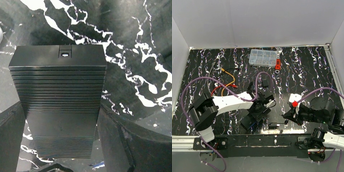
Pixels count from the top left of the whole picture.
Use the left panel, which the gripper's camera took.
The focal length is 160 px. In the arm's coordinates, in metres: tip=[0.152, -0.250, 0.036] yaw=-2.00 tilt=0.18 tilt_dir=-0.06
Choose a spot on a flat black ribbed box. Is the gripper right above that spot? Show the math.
Flat black ribbed box: pixel (59, 82)
Where the gripper would land: (61, 105)
Error right in the image: about 0.001 m
Error up in the image: about 0.042 m
Image right, in the arm's axes = (cos(yaw), sin(yaw)) = (cos(-2.00), sin(-2.00)) = (-0.416, -0.909)
Image up, in the arm's axes = (-sin(yaw), cos(yaw)) = (0.909, -0.416)
Move = error right * image right + error up * image up = 0.001 * (-0.416, -0.909) + 0.042 * (0.909, -0.416) = (0.038, -0.018) m
New position = tip + move = (0.152, -0.250) + (0.038, -0.018) = (0.190, -0.268) m
Length of the move = sqrt(0.038^2 + (-0.018)^2) = 0.042 m
Lined up (within 0.02 m)? 0.042 >= 0.02, so no
